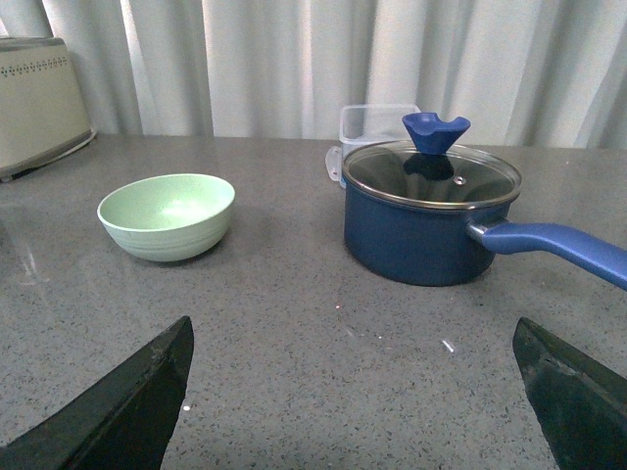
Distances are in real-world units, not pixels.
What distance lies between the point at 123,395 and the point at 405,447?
207 mm

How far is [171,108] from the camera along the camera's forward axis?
75.7 cm

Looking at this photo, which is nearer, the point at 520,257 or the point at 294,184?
the point at 520,257

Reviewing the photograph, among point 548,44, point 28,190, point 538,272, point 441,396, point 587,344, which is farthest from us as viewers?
point 548,44

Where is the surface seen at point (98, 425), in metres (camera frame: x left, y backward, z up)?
(0.035, -0.064, -0.031)

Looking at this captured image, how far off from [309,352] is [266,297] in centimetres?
7.6

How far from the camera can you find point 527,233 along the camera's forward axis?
0.911 ft

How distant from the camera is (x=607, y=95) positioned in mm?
683

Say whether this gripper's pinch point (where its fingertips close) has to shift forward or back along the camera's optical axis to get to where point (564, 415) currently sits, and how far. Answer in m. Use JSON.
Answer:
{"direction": "back", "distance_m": 0.018}

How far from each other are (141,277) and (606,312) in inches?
16.66

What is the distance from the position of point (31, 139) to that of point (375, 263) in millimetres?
599

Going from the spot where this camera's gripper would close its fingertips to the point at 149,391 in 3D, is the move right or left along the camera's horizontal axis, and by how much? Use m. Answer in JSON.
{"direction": "left", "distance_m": 0.041}

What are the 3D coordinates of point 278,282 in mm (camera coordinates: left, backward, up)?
(33, -371, -41)

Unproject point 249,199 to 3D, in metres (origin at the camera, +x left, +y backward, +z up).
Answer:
(0.087, -0.529, 0.055)

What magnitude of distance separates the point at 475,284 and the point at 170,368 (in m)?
0.338

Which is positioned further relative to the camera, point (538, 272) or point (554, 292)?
point (538, 272)

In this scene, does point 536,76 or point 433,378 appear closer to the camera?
point 433,378

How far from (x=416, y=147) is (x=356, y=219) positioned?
9.0cm

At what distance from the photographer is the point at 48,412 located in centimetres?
25.2

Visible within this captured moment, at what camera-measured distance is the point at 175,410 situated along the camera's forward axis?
9.0cm

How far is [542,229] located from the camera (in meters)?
0.274

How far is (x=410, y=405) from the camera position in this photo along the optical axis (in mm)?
256

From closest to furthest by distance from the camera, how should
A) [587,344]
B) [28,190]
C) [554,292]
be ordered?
[587,344], [554,292], [28,190]

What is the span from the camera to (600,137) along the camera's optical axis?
73.5 cm

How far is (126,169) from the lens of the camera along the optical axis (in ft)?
2.072

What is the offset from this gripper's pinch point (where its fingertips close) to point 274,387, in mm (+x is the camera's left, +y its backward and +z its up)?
(35, -169, -80)

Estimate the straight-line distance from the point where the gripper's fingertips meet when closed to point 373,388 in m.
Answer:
0.189
